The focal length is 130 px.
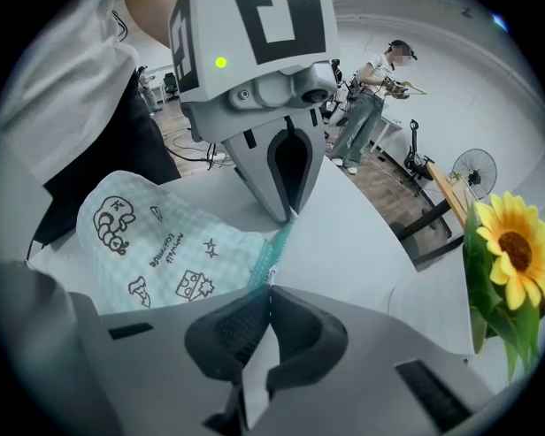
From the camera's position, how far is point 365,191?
139.7 centimetres

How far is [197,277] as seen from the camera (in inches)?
3.62

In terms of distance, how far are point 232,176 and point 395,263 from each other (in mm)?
272

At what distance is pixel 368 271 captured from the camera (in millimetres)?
135

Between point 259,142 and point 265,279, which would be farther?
point 265,279

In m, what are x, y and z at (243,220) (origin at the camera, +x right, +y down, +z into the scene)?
(-0.033, 0.003, 0.151)

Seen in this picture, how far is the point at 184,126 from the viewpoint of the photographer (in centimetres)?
177.6

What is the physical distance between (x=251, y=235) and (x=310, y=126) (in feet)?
0.360

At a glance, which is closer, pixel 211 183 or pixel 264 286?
pixel 264 286

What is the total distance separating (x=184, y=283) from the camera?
0.086m

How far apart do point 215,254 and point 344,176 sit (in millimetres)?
249

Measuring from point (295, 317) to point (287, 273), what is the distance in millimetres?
58

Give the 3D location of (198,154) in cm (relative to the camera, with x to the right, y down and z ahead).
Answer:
(-87.4, -75.8, 138.7)

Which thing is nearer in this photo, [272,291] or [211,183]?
[272,291]

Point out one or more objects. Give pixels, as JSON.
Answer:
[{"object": "person", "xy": [369, 88]}]

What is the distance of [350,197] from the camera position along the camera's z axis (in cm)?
20.0

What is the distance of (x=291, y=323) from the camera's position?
2.74 inches

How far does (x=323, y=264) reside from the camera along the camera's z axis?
5.29 inches
